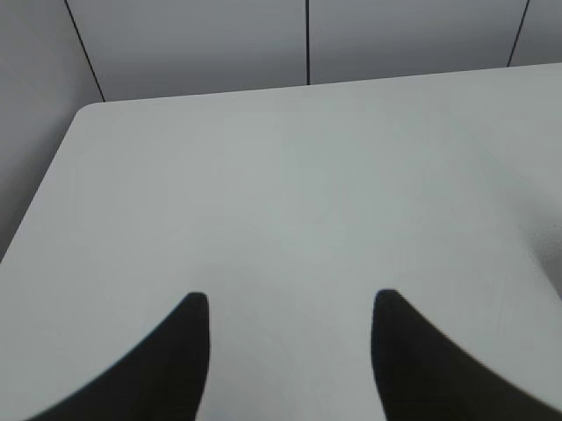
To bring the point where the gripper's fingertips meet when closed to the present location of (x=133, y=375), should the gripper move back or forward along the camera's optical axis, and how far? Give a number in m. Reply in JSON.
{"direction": "back", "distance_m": 0.040}

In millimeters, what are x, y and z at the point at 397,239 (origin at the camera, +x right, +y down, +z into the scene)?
(127, 48, 472)

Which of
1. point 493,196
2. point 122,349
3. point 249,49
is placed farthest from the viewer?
point 249,49

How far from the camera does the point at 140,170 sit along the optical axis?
57.4cm

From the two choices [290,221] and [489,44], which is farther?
[489,44]

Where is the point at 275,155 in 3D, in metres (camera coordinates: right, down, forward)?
(-0.008, -0.055, 0.585)

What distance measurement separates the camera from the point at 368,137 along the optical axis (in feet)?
2.00

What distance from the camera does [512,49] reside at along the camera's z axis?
76.2cm

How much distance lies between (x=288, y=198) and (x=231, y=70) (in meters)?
0.33

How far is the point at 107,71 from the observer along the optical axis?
744 millimetres

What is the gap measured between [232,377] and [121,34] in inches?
22.66

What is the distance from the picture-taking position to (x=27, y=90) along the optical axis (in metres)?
0.57

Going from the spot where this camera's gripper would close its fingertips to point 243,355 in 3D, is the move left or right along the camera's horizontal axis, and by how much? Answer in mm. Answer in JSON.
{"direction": "left", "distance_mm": 36}

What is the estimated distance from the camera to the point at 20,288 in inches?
17.54

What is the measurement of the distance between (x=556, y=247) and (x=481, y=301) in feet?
0.38

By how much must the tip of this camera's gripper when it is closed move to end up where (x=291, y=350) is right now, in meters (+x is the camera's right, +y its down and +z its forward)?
(0.006, 0.101, 0.264)

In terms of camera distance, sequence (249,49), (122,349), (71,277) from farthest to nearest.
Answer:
(249,49), (71,277), (122,349)

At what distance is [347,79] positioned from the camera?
78.1cm

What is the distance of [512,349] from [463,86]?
0.45 m

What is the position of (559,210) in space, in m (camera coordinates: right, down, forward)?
(0.317, 0.016, 0.495)

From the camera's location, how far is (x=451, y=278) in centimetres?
43.5

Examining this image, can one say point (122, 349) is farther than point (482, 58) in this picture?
No

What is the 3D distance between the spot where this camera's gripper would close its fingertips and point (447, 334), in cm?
32.0

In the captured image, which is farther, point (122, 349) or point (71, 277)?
point (71, 277)

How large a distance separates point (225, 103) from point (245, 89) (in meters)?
0.11

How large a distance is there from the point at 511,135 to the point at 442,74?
7.12 inches

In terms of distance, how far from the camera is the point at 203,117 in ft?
2.17
